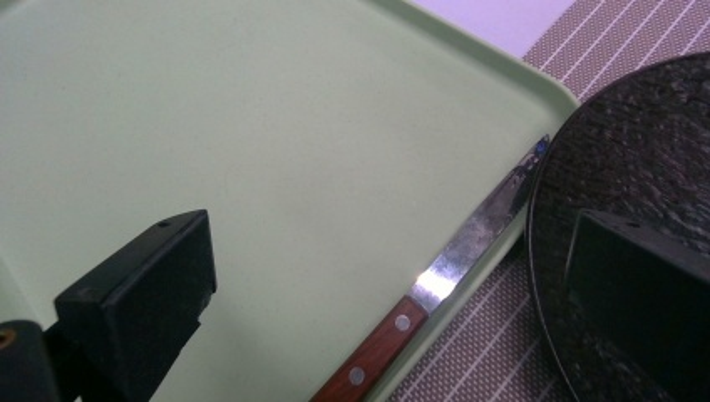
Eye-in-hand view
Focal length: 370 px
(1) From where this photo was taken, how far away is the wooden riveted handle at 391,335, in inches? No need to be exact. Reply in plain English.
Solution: In this image, the depth of the wooden riveted handle at 391,335 is roughly 6 in.
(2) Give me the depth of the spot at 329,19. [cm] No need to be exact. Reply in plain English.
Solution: The spot at 329,19 appears at a camera distance of 23 cm.
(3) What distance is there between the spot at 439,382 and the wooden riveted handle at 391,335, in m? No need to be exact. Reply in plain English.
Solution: The actual distance between the spot at 439,382 and the wooden riveted handle at 391,335 is close to 0.03 m.
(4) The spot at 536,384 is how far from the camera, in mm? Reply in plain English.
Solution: From the viewpoint of this photo, the spot at 536,384 is 144 mm away.
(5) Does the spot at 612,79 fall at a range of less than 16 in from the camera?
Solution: Yes.
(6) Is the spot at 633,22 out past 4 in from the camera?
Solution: Yes.
